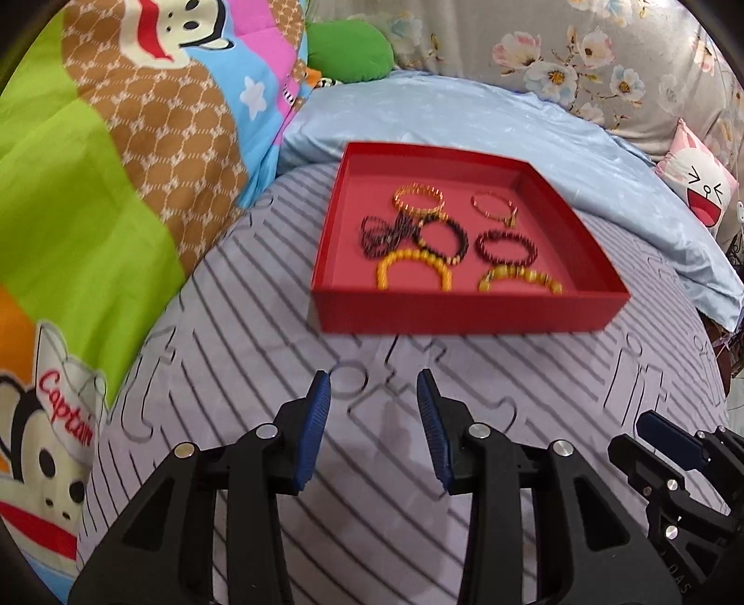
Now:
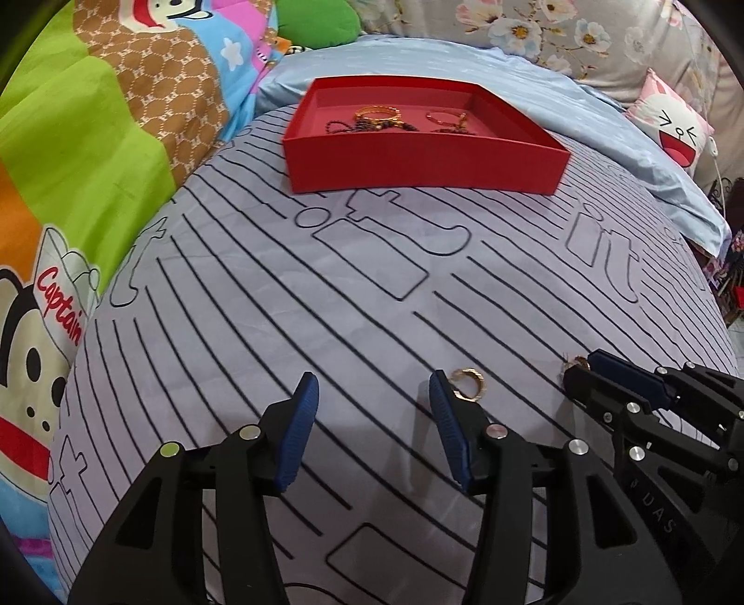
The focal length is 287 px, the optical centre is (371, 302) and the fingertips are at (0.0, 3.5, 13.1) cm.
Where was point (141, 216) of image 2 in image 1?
[145, 320]
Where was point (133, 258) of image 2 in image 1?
[142, 376]
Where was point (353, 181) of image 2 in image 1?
[394, 331]
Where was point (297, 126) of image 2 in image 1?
[328, 244]
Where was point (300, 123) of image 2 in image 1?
[331, 227]
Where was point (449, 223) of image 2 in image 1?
[496, 395]
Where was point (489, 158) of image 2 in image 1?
[543, 308]
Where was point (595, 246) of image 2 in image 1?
[630, 396]
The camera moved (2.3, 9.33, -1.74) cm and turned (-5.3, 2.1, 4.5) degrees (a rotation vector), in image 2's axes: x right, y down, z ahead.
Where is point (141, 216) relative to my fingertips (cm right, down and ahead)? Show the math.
In image 1: (145, 320)
Lens distortion: too large to triangulate
Depth ~ 19.5 cm
Right of the camera ~ -21.6 cm
Down from the camera ~ -8.1 cm
From the fingertips = (right, down, depth) - fingertips = (-21.6, -8.1, 19.5) - (0.0, 3.5, 13.1) = (-21.6, -11.6, 6.4) cm
Between the fingers? no
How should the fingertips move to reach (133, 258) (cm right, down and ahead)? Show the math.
In image 1: (142, 376)
Lens distortion: too large to triangulate
Depth ~ 17.6 cm
Right of the camera ~ -19.9 cm
Down from the camera ~ -3.7 cm
From the fingertips = (right, down, depth) - fingertips = (-19.9, -3.7, 17.6) - (0.0, 3.5, 13.1) = (-19.9, -7.2, 4.5) cm
Between the fingers? no
